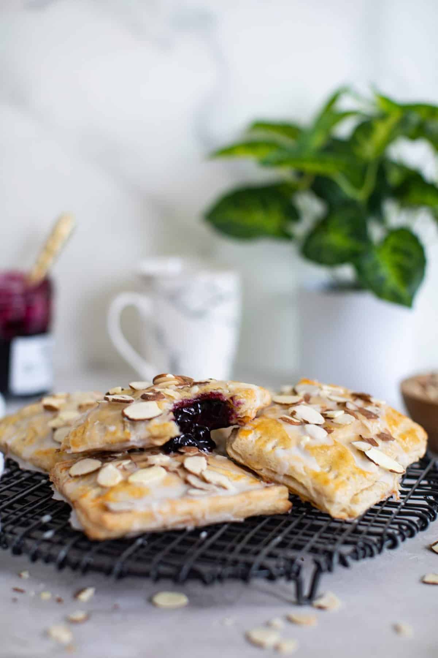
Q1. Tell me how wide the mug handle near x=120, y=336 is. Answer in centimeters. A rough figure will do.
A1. about 4 centimeters

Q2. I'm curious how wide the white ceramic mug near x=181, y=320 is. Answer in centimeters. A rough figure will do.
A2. about 11 centimeters

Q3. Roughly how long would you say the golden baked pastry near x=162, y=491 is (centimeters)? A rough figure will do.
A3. about 12 centimeters

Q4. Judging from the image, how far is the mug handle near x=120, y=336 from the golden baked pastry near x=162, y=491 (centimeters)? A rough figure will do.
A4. about 31 centimeters

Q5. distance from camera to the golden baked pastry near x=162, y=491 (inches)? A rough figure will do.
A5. about 21 inches

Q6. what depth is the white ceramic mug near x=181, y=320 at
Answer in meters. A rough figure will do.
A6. about 0.81 meters

